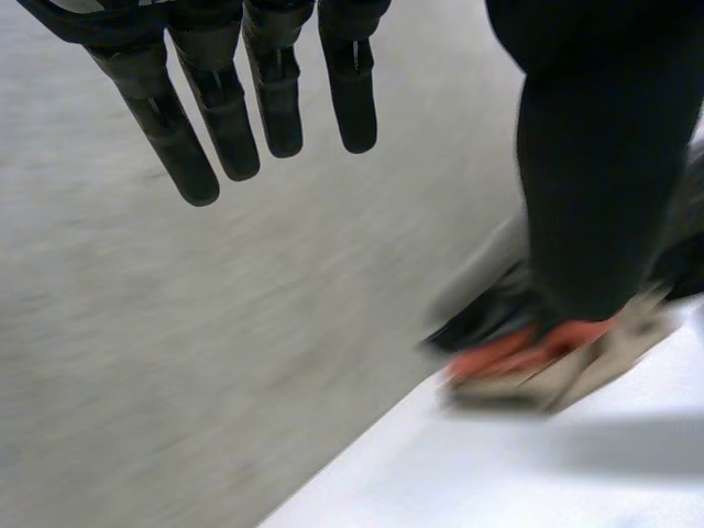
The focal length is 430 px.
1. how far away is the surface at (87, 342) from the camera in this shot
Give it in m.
0.582 meters
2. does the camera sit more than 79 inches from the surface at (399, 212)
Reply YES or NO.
NO
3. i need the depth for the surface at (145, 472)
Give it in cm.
56.7 centimeters
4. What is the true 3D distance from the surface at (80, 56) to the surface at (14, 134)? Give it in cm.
19.3 centimeters
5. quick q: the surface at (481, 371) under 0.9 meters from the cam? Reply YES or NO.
YES
